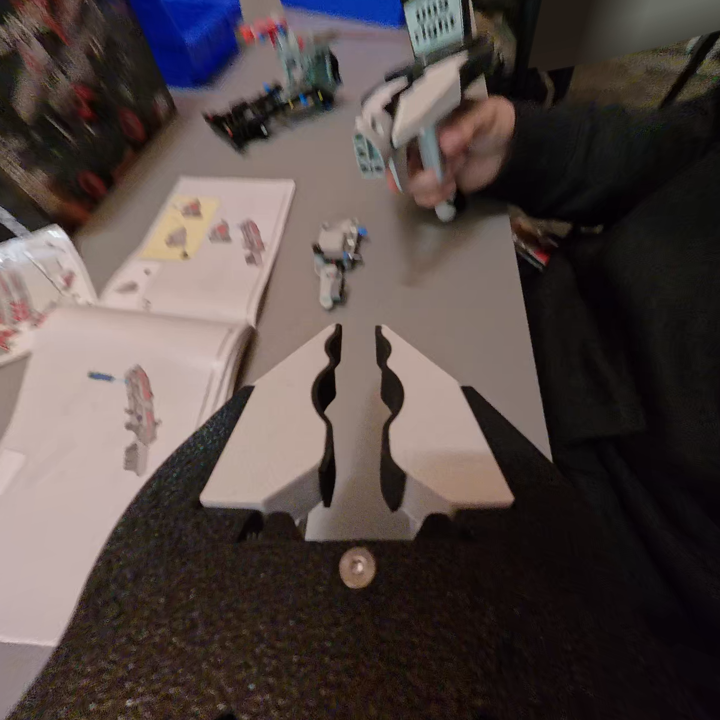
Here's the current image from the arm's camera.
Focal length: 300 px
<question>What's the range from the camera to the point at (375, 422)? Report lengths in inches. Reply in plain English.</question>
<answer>The point at (375, 422) appears at a camera distance of 8.1 in.</answer>
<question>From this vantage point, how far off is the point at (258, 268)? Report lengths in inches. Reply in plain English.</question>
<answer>Measured from the camera, the point at (258, 268) is 10.6 in away.</answer>
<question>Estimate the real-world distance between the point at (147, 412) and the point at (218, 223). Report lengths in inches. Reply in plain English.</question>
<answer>Measured point to point, the point at (147, 412) and the point at (218, 223) are 7.8 in apart.</answer>
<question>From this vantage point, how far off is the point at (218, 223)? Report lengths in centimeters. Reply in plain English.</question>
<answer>The camera sees the point at (218, 223) at a depth of 30.1 cm.</answer>
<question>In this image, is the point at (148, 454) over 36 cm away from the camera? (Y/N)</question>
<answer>N</answer>
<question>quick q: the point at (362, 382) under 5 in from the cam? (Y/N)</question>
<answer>N</answer>
